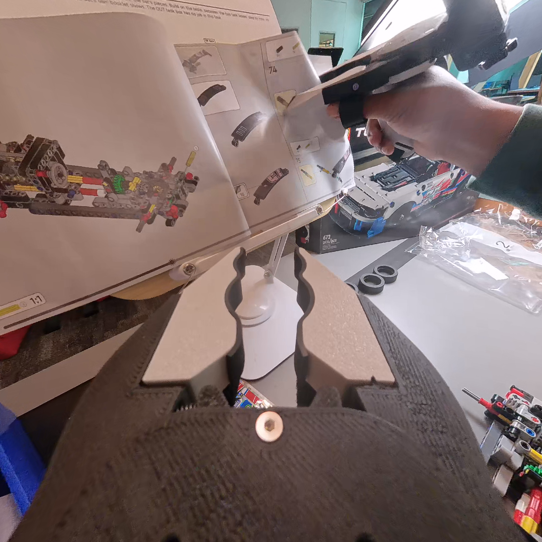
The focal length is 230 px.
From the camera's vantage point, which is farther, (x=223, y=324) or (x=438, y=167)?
(x=438, y=167)

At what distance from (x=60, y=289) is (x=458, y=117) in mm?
378

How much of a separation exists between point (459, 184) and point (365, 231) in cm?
21.9

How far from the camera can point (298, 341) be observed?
0.077 meters

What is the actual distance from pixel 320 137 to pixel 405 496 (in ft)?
1.188

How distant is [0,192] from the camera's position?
0.541ft

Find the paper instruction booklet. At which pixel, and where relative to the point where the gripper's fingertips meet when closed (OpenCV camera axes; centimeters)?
[117,117], offset (-12.6, -11.1, 3.4)

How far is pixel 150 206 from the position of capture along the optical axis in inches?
8.07

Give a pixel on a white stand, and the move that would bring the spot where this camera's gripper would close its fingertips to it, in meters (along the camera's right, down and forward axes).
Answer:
[258,310], offset (-0.022, 0.081, 0.228)

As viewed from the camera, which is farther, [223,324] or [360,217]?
[360,217]

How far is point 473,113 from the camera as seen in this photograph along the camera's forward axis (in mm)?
200

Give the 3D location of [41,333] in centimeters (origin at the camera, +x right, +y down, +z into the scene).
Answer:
(-139.8, 37.9, 138.5)

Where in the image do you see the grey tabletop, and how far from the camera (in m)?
(439, 337), 0.329 m

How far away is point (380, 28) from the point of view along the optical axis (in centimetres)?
36.9

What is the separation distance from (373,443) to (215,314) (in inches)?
2.34

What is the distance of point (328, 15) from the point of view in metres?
4.112

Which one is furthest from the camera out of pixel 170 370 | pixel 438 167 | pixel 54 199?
pixel 438 167

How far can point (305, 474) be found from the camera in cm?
4.3

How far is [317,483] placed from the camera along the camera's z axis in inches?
1.67

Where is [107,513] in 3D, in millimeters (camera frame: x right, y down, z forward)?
(-28, 41, 39)
